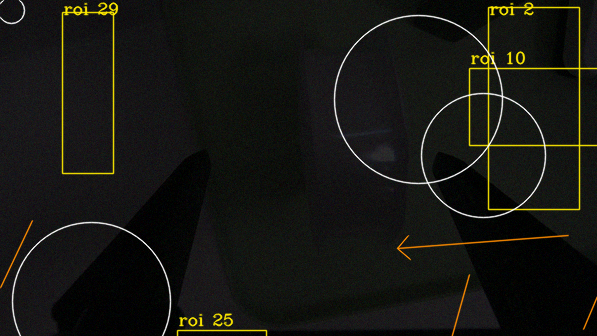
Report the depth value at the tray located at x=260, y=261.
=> About 21.5 centimeters
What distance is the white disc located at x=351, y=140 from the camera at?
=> About 10.6 centimeters
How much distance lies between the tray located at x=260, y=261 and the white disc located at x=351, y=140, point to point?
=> About 14.0 centimeters
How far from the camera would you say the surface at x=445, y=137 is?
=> About 20.6 centimeters
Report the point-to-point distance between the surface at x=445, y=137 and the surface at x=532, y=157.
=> About 6.3 centimeters
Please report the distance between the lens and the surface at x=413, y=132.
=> About 20.6 centimeters
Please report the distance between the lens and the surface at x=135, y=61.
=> About 20.6 centimeters
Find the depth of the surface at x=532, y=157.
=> About 20.6 centimeters
